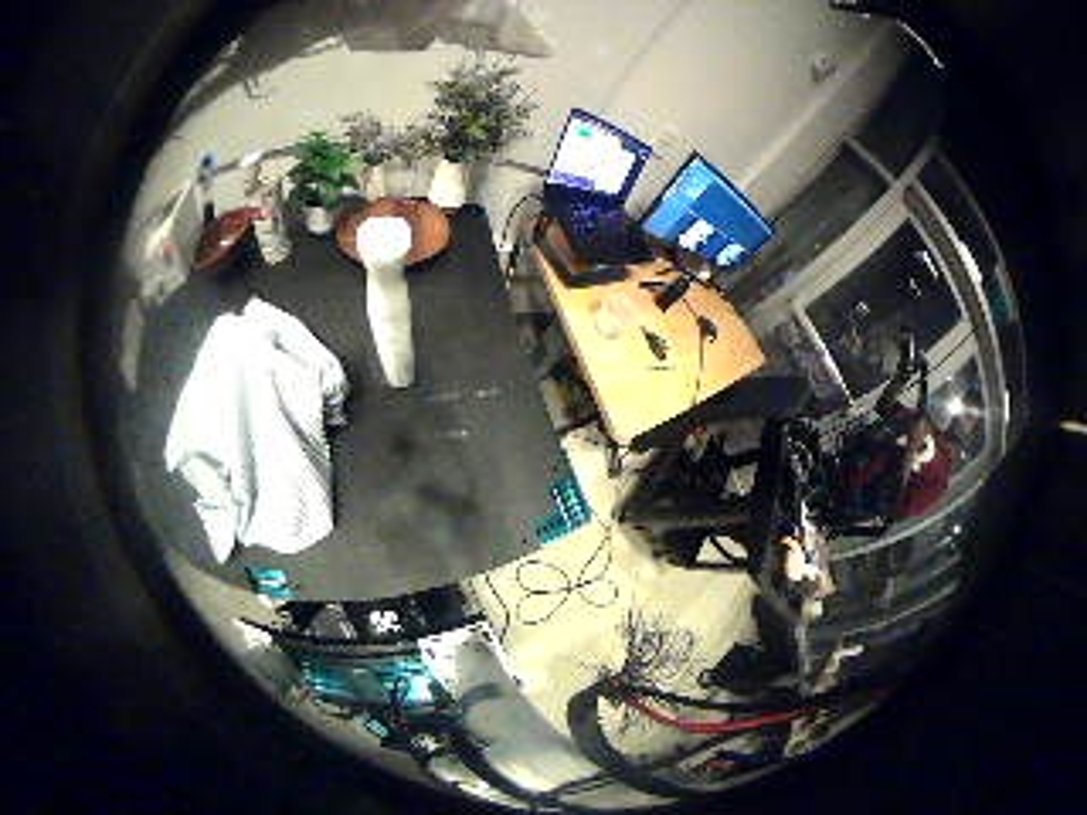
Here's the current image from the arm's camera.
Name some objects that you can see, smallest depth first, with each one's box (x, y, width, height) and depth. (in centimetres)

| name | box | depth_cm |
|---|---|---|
| white cylindrical object | [357, 217, 57, 170] | 18.5 |
| teal plastic crate | [533, 472, 58, 71] | 39.1 |
| green potted plant | [391, 122, 44, 75] | 43.7 |
| brown round plate | [336, 197, 112, 68] | 51.4 |
| white cylindrical object | [428, 160, 41, 51] | 53.5 |
| computer monitor | [547, 109, 105, 95] | 61.1 |
| wooden desk | [533, 248, 231, 197] | 61.8 |
| laptop | [544, 109, 108, 156] | 64.7 |
| computer monitor | [642, 153, 129, 115] | 94.0 |
| black office chair | [618, 377, 194, 197] | 112.6 |

